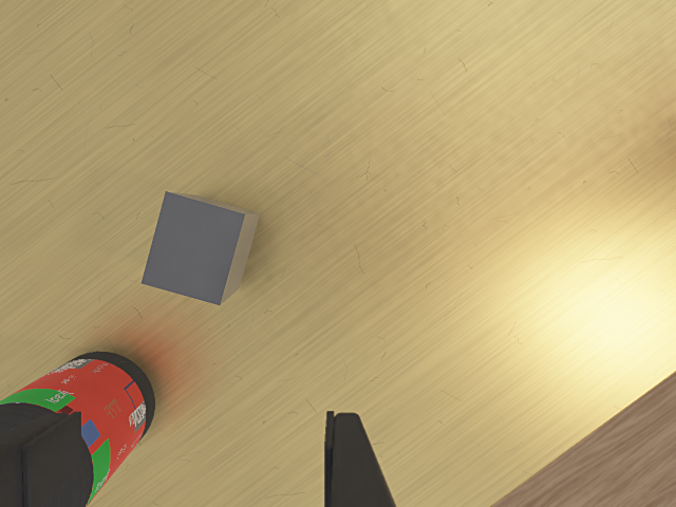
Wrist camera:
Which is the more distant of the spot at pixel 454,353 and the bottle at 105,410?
the spot at pixel 454,353
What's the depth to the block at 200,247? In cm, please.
23 centimetres
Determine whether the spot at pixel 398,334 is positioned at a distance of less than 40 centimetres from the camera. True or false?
true
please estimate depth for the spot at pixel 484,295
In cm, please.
29 centimetres
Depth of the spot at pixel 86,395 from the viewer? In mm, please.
230 millimetres
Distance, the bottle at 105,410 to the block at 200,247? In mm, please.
84 millimetres
